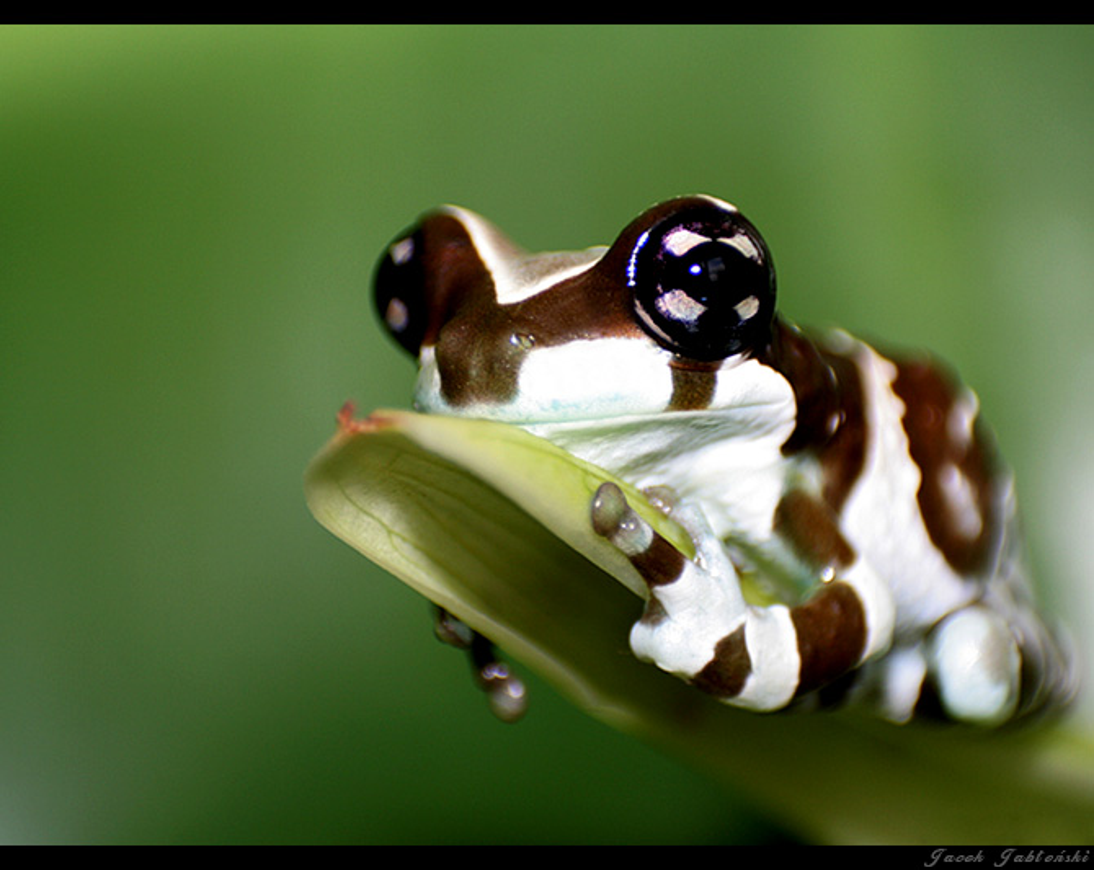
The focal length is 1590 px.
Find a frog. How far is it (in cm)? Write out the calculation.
Pixel: (747, 464)
Opposite edges: (418, 219), (1065, 704)
Size in the image = √((1065 − 418)² + (704 − 219)²) = 809 px
Actual size ≈ 2.8 cm
Distance = focal length × actual size ÷ size in the image = 1590 × 2.8 ÷ 809 = 5.5 cm
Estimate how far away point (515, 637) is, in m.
0.053
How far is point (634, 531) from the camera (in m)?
0.047
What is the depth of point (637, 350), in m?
0.051
